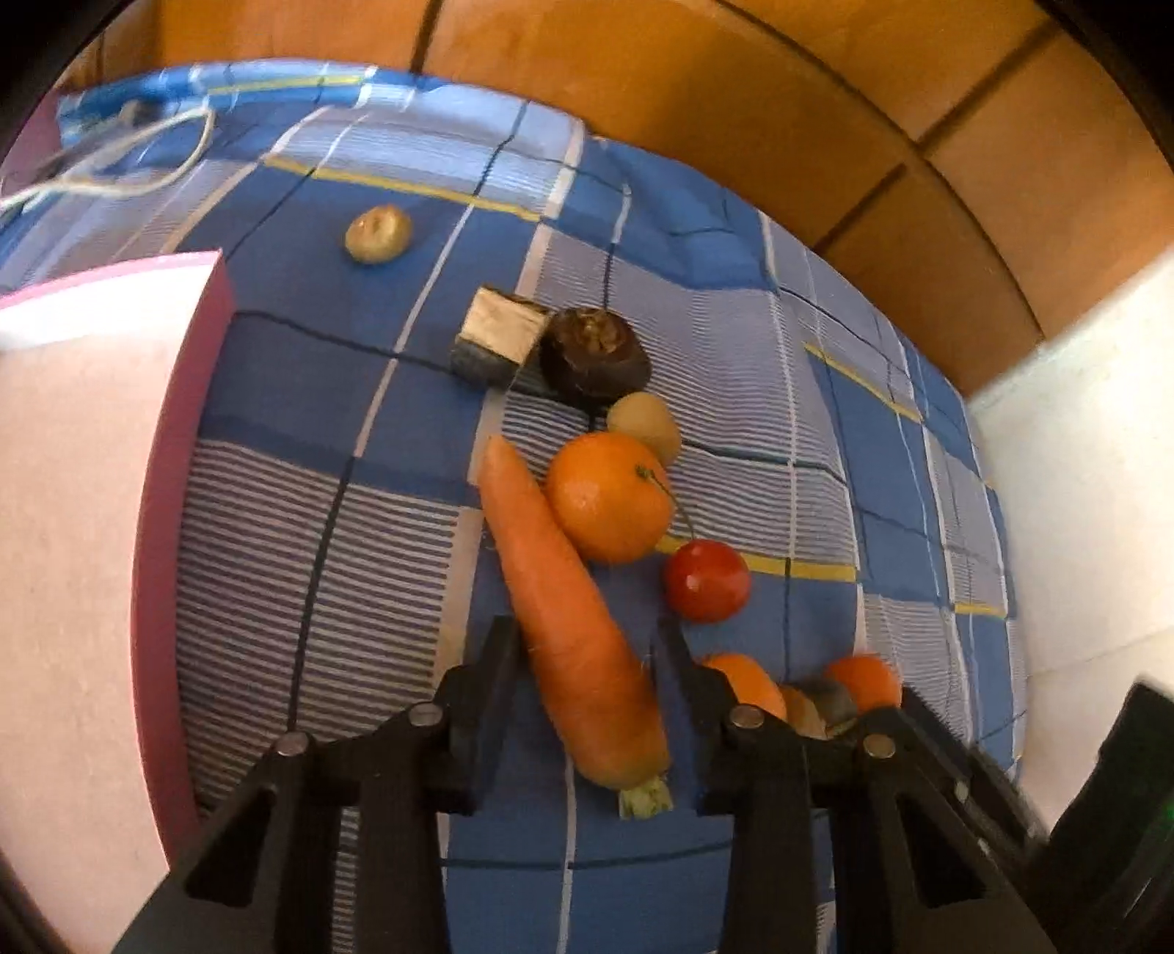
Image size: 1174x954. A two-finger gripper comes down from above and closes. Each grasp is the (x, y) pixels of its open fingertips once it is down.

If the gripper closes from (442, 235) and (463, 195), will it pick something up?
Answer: No

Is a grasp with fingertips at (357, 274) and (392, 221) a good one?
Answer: Yes

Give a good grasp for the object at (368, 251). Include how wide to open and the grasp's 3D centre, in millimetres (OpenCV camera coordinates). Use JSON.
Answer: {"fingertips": [[319, 279], [427, 219]], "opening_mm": 62, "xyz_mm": [-85, -110, 148]}

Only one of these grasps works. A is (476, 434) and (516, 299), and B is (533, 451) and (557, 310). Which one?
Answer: A

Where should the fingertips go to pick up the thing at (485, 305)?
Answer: [[429, 332], [557, 380]]

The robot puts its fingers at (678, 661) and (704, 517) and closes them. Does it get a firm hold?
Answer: Yes

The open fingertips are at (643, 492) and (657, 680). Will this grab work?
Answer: No

